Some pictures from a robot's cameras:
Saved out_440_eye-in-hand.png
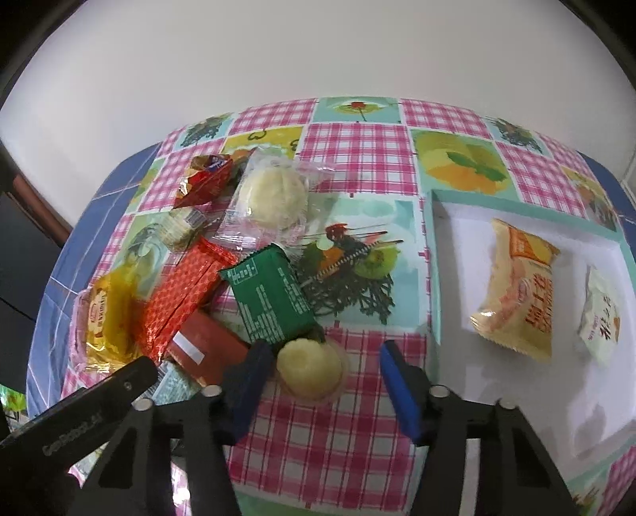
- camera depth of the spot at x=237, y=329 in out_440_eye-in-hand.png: 17 cm
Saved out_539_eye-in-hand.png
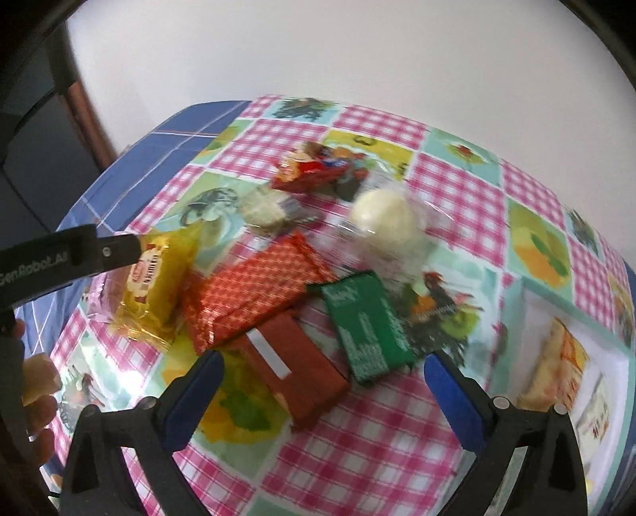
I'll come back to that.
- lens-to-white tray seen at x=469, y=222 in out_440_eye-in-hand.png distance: 18 cm
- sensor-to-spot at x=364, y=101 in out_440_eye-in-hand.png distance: 28 cm
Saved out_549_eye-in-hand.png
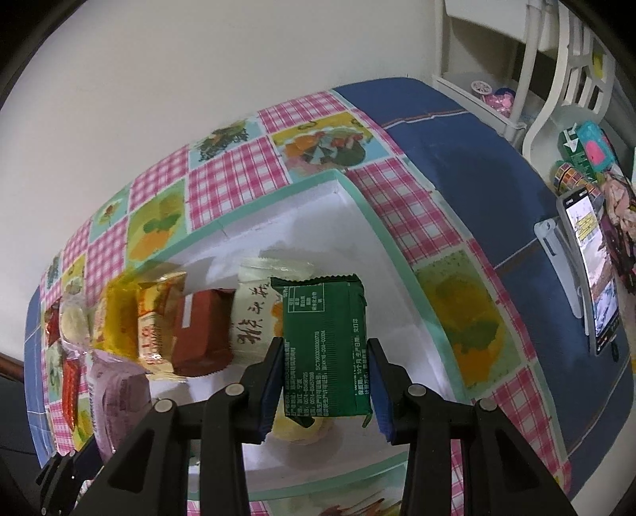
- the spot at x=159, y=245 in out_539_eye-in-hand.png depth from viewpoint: 16 cm
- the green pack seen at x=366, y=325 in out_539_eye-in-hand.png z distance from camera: 15 cm
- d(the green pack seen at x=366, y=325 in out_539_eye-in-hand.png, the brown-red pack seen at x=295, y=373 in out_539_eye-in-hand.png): 5 cm
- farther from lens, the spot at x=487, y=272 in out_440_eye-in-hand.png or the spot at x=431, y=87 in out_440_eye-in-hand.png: the spot at x=431, y=87 in out_440_eye-in-hand.png
